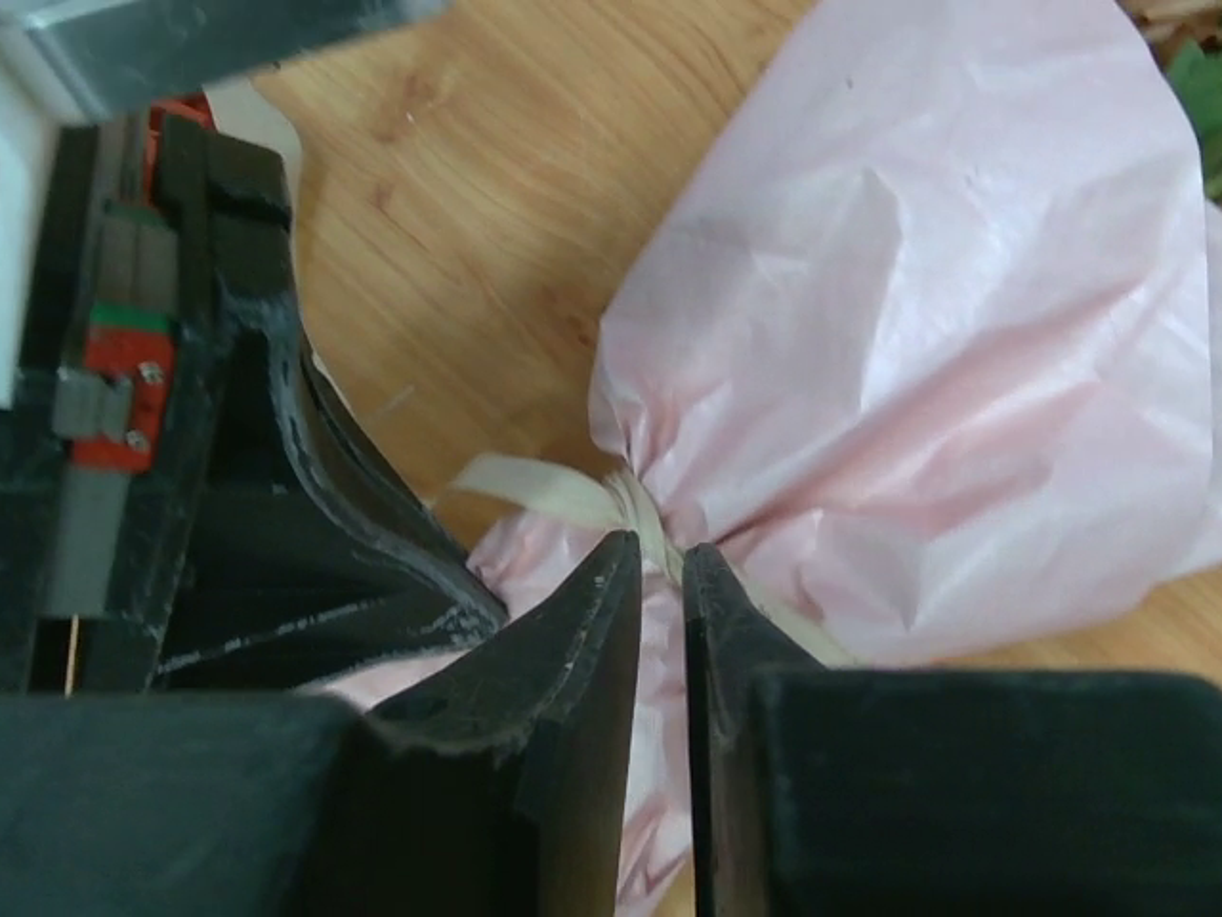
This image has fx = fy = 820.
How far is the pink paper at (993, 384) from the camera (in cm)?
18.6
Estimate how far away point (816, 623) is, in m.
0.18
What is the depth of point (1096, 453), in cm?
17.3
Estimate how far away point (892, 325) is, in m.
0.17
